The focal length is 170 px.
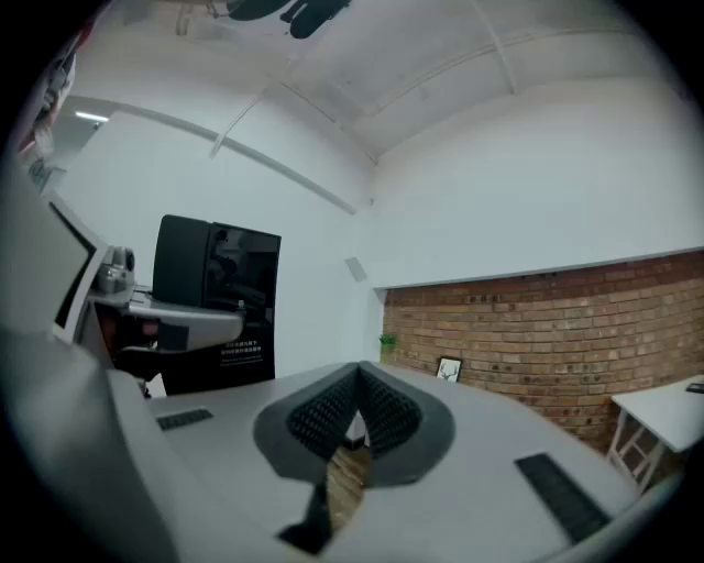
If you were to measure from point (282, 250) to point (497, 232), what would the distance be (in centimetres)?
134.4

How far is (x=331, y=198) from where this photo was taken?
1.391m

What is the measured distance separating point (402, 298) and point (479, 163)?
1.198 m

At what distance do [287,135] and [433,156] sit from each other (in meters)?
1.285

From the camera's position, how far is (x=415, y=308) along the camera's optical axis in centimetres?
122.2

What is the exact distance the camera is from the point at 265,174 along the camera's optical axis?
101.8 centimetres

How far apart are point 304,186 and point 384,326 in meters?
1.366

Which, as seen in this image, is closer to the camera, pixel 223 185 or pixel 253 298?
pixel 253 298

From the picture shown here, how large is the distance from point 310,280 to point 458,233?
1.051m

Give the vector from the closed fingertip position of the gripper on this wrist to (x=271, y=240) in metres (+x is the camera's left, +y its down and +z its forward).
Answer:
(0.079, -0.090, 0.047)

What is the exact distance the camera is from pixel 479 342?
0.830 m

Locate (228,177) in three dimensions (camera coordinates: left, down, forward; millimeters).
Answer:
(855, -665, 836)

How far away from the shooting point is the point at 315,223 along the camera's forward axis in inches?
49.88

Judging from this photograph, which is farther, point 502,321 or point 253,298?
point 502,321

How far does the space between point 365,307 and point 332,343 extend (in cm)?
38.3

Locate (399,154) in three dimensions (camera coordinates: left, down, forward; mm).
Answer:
(-471, -1354, 1545)

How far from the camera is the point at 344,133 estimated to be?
156.6 cm

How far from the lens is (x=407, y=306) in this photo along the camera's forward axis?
4.186 ft

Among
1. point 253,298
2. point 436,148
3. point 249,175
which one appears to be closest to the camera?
point 253,298

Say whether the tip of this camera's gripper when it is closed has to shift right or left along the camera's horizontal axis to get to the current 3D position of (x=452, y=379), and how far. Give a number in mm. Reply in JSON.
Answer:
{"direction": "right", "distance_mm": 577}

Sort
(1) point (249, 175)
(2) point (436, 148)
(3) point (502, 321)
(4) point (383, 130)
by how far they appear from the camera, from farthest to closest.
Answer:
(4) point (383, 130), (2) point (436, 148), (1) point (249, 175), (3) point (502, 321)

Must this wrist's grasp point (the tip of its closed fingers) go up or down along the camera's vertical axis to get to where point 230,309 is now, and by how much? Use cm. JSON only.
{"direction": "up", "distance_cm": 2.4}

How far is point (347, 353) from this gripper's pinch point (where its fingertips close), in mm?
1248

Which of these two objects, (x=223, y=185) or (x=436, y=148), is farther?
(x=436, y=148)

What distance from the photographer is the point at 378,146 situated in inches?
67.62

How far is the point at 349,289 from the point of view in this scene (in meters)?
1.407

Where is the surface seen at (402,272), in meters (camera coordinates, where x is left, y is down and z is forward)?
(-0.336, -0.040, 1.208)
